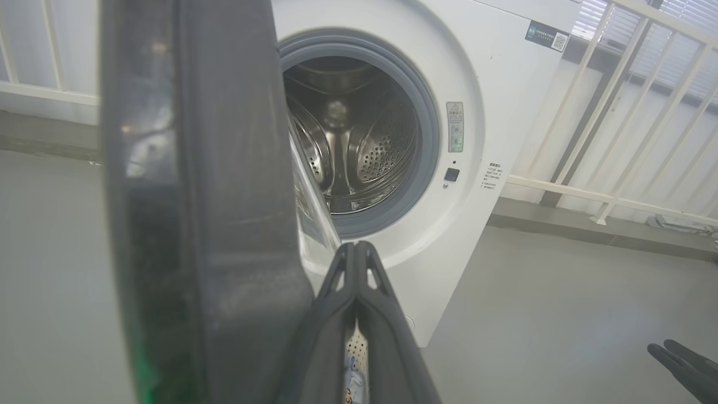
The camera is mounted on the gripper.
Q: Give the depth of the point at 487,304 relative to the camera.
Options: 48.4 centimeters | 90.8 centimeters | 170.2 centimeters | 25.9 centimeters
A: 90.8 centimeters
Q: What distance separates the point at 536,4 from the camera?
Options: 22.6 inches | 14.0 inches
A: 14.0 inches
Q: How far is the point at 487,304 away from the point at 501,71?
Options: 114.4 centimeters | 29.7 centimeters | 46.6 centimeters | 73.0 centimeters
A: 73.0 centimeters
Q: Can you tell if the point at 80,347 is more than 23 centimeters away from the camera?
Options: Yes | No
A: Yes
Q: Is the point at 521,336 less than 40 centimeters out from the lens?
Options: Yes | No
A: No
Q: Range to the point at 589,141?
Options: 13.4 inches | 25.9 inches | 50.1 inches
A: 50.1 inches
